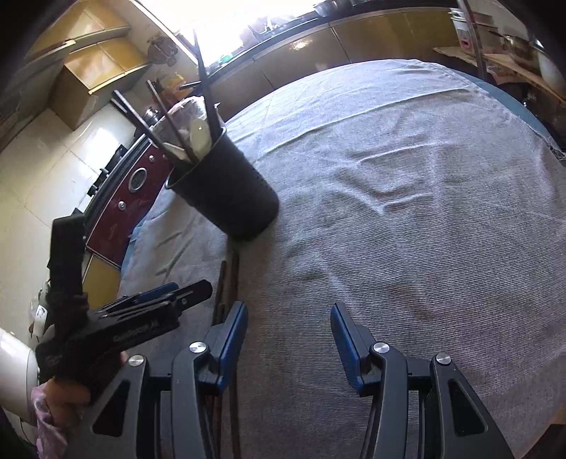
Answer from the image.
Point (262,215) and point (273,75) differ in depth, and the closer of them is point (262,215).
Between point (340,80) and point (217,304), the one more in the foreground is point (217,304).
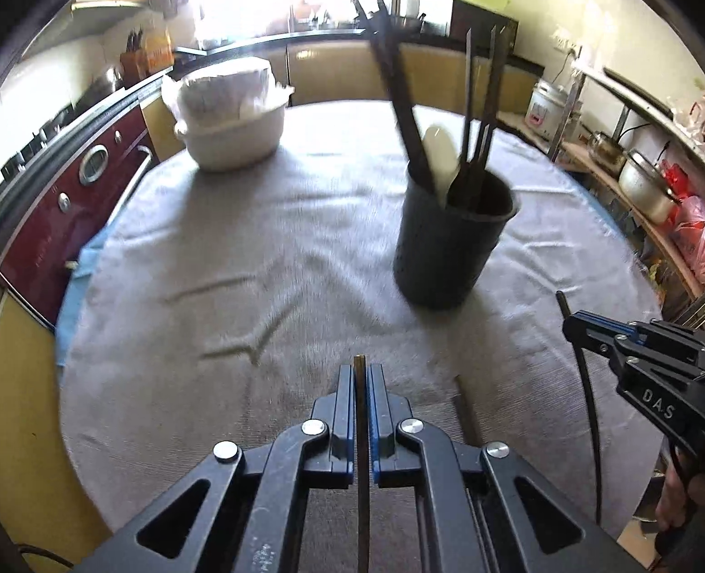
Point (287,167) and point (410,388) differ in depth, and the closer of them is point (410,388).
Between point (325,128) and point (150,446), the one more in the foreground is point (150,446).
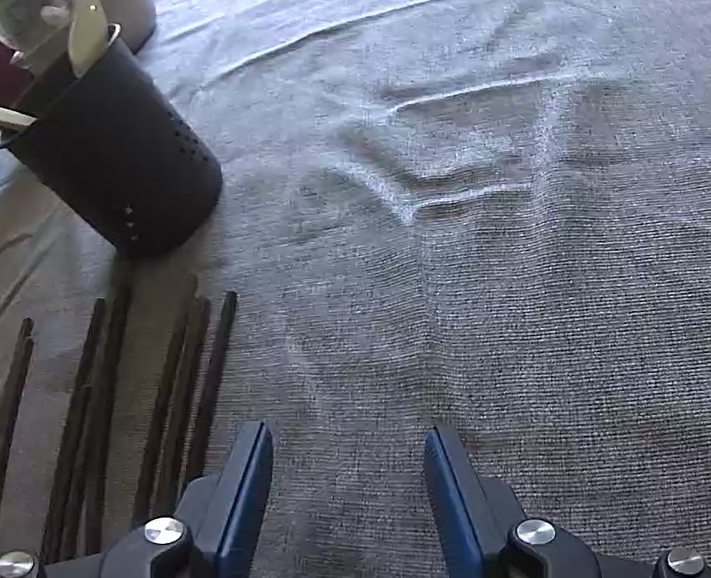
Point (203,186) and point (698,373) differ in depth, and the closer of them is point (698,373).
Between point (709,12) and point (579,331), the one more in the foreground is point (579,331).
